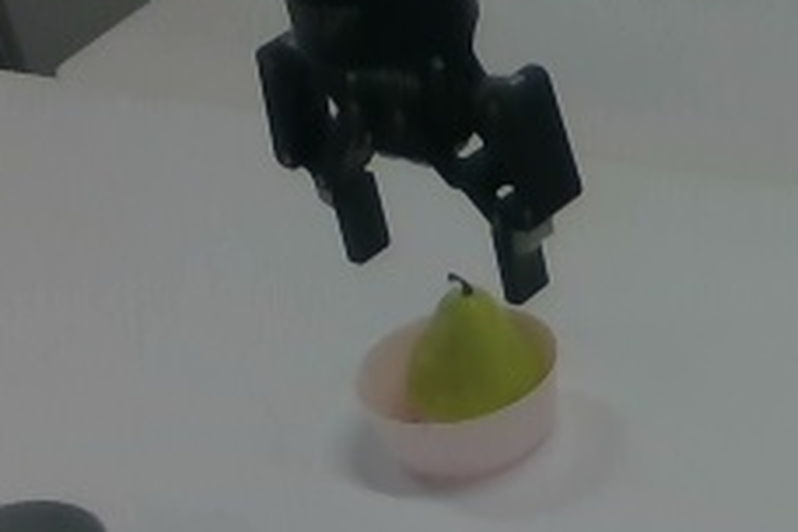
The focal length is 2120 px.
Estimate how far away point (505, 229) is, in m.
0.861
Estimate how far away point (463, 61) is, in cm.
84.4
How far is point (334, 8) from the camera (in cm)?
81.6
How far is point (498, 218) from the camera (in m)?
0.859
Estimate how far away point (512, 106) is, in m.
0.826
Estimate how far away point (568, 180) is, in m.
0.855
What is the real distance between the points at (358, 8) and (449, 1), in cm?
3.7
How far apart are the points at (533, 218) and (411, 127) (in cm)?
6.2
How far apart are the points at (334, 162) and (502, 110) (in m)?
0.114
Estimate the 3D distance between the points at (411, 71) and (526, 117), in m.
0.053
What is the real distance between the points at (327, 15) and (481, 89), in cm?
6.6
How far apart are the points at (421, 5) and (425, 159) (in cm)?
6.9
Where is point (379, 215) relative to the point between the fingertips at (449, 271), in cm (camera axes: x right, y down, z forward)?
-3.4, -2.5, 2.2
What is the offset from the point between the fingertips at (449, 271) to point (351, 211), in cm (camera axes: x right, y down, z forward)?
-4.4, -2.6, 0.7
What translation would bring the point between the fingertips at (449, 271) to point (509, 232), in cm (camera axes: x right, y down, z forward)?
3.0, -1.5, -4.9
